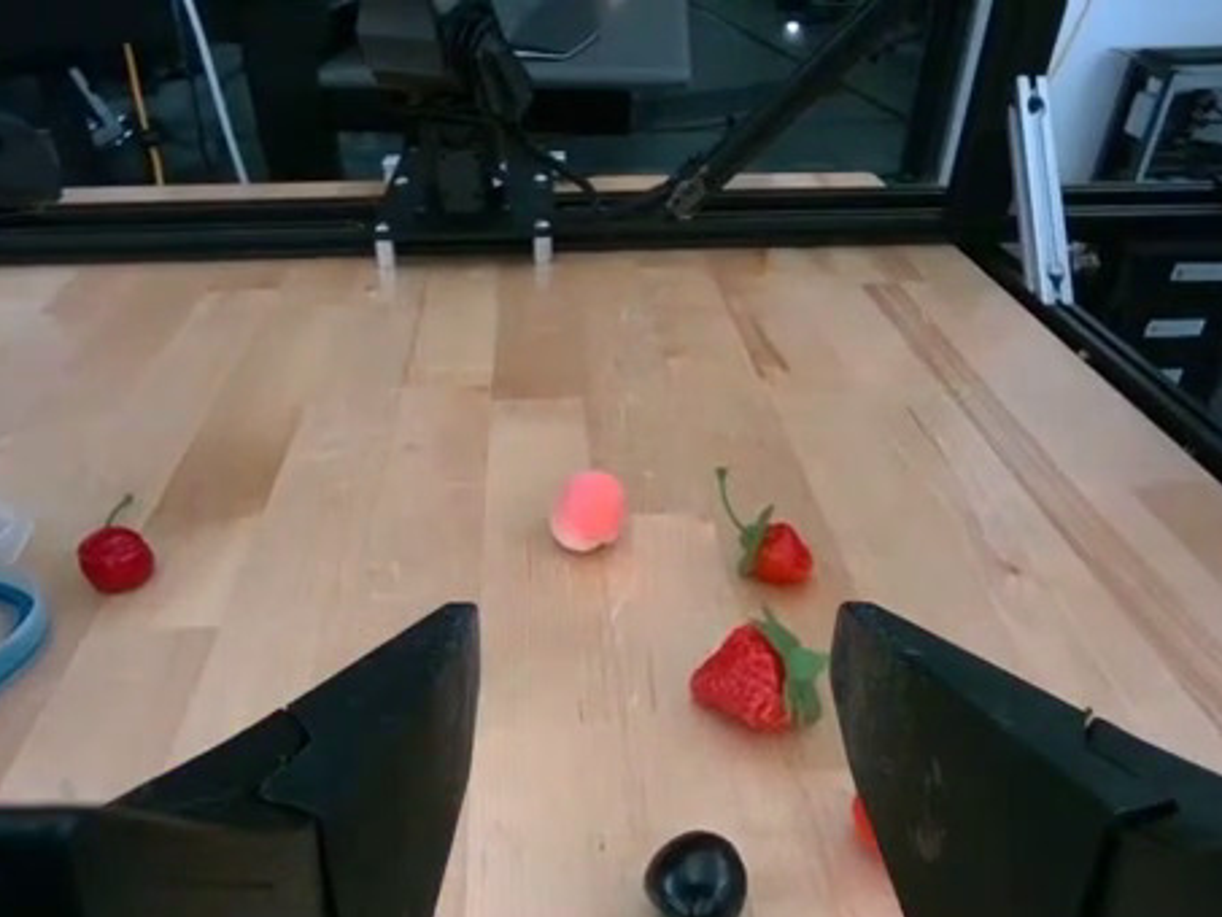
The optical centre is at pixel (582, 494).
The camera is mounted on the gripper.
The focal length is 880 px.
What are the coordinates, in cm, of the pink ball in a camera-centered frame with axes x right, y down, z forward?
(0.3, 0.8, 33.9)

